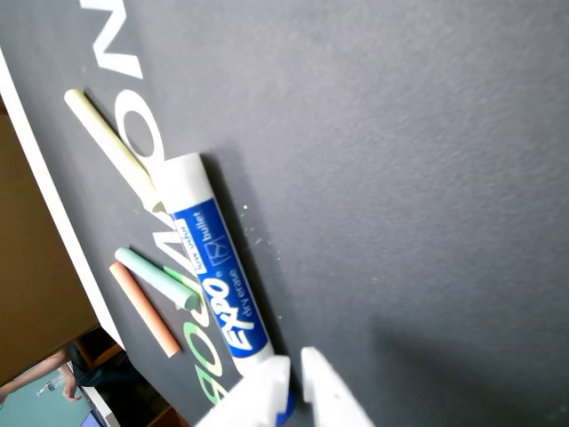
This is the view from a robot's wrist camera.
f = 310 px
Width-wise, the marker seen at (215, 266) comes in at 0.016 m.
The length of the marker seen at (215, 266) is about 0.083 m.
